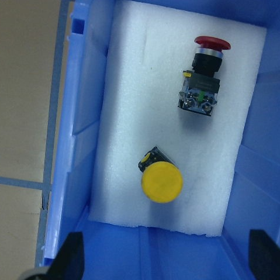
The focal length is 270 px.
To be level with the red button at pixel 205,75, the gripper must still advance 13.3 centimetres.
Relative to where the gripper currently aims, the red button at pixel 205,75 lies 5.0 centimetres to the right and 11.0 centimetres up.
In the gripper frame, the vertical correction needed to align with the blue bin at pixel 71,145 is 4.7 centimetres up.
Along where the gripper points, the separation between its tips and the yellow button at pixel 161,183 is 8.7 centimetres.
In the photo, the blue bin at pixel 71,145 is found to the left of the gripper.
The fingertips would draw even with the blue bin at pixel 71,145 after a forward move of 5.8 centimetres.
